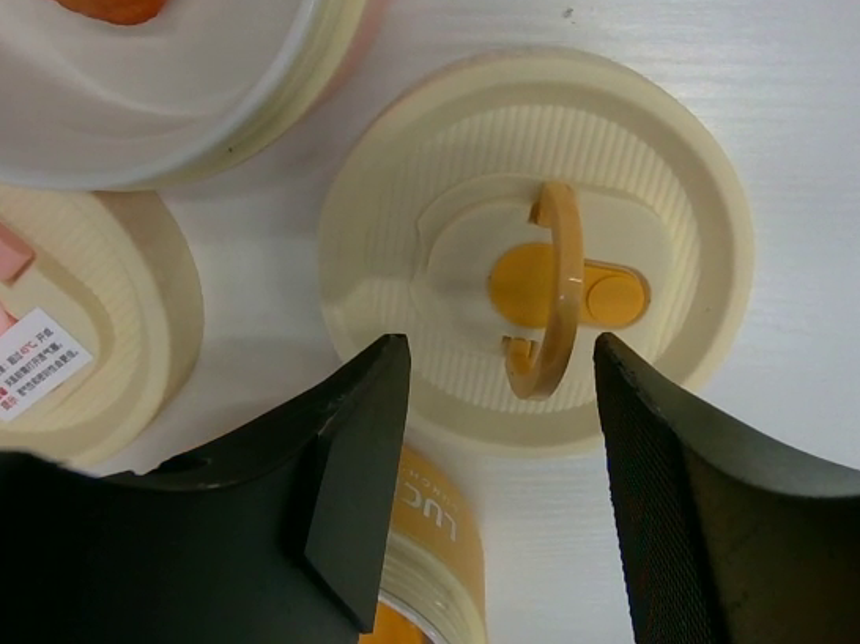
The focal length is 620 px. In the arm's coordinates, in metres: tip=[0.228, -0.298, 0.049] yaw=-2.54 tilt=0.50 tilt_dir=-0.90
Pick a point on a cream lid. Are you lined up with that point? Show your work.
Cream lid: pixel (433, 194)
Going straight down, the gripper lands at: (500, 318)
Gap right in the image ≈ -0.016 m
Gap up in the image ≈ 0.033 m
Image right, in the arm's axes = (cos(yaw), sin(yaw)) = (cos(-2.54), sin(-2.54)) = (-0.824, -0.566)
Image up, in the arm's axes = (-sin(yaw), cos(yaw)) = (0.566, -0.824)
Move = gap right * image right + gap up * image up = -0.016 * (-0.824, -0.566) + 0.033 * (0.566, -0.824) = (0.032, -0.018) m
New position = tip + move = (0.228, -0.298) + (0.032, -0.018) = (0.260, -0.316) m
Length of the move = sqrt(0.032^2 + (-0.018)^2) = 0.037 m
Lined up (within 0.02 m)? 0.037 >= 0.02, so no
